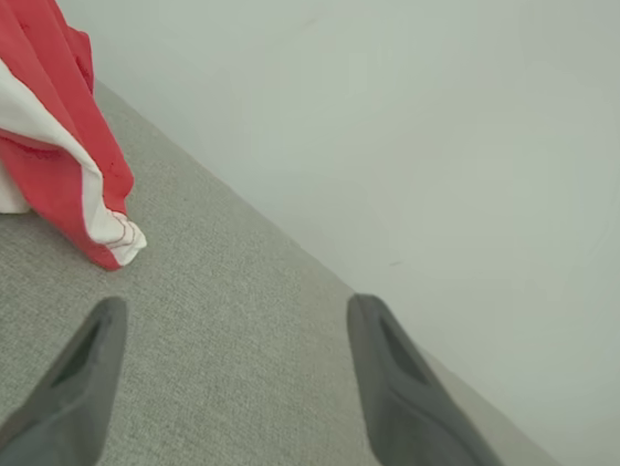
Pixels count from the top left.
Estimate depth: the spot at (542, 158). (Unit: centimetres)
63.5 cm.
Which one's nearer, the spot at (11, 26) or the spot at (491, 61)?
The spot at (11, 26).
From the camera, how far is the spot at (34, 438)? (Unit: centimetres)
6.6 cm.
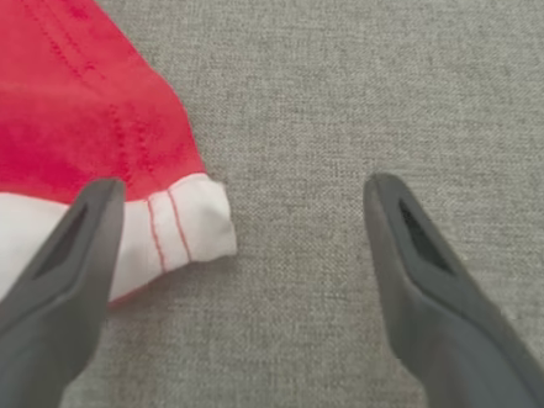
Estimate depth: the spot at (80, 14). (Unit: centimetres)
17.4 cm.
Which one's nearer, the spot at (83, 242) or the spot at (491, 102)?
The spot at (83, 242).
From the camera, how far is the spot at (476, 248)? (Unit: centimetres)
14.1 cm.
